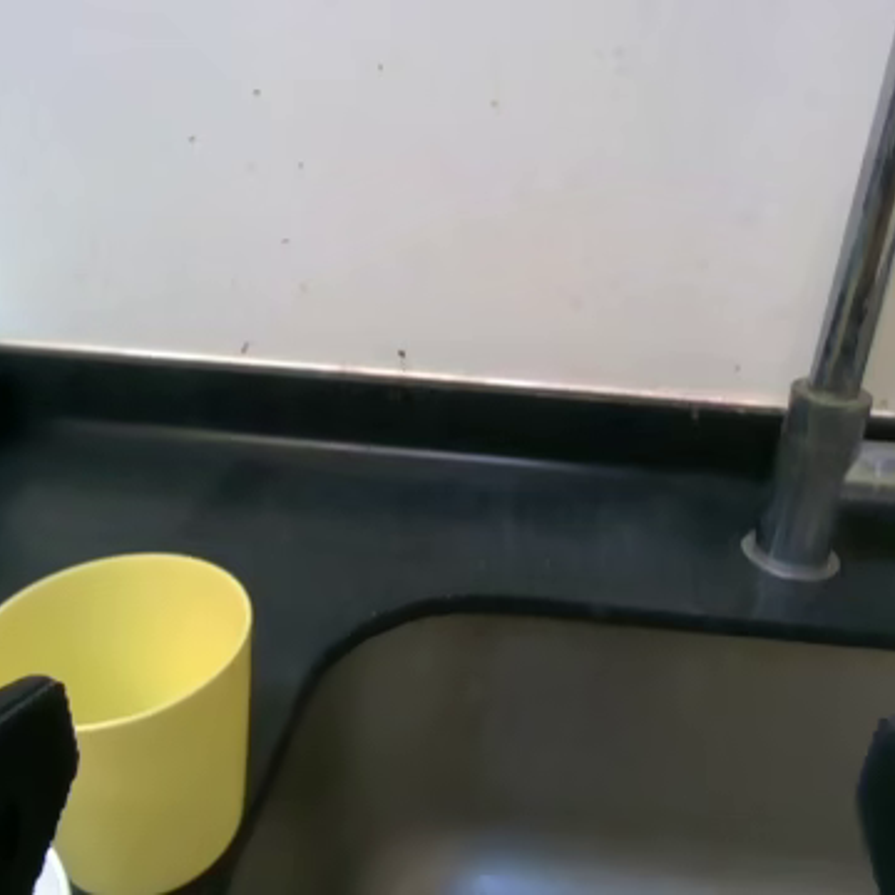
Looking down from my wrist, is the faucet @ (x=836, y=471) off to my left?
no
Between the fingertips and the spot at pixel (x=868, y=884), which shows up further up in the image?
the fingertips
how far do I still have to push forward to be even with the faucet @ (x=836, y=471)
10.5 in
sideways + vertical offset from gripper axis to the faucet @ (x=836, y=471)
right 6.7 in / down 4.4 in
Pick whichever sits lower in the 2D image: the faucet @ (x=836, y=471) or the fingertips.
the fingertips
